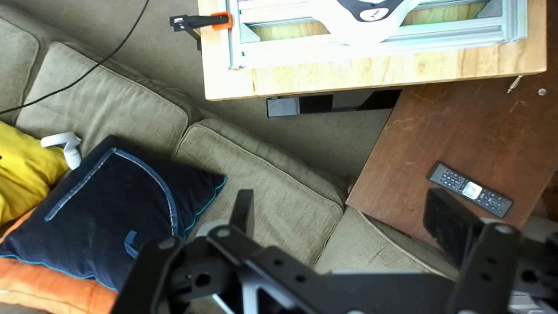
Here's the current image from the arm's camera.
- Point column 120, row 110 and point column 26, row 47: distance (centimeters)?
- 39.8 cm
- Point column 26, row 47 further away than point column 530, row 130? Write 1 for yes and 0 for no.
- 1
- What is the distance between the camera and point column 120, row 110 (centimeters)?
- 116.9 cm
- Does point column 341, row 184 appear closer to the camera than point column 383, row 76 in this picture? Write 1 for yes and 0 for no.
- 0
- Estimate the camera's range to point column 151, row 110. (in centimeters)
- 115.3 cm
- Could you tell me how far apart point column 341, row 184 and point column 383, row 76 really are (centimeters)?
- 62.8 cm
- What depth does the camera see point column 500, row 255 at (centimeters)?
- 9.5 cm
- Give an estimate of the distance between point column 500, row 255 and point column 530, row 130. (in centimeters)
- 82.5 cm
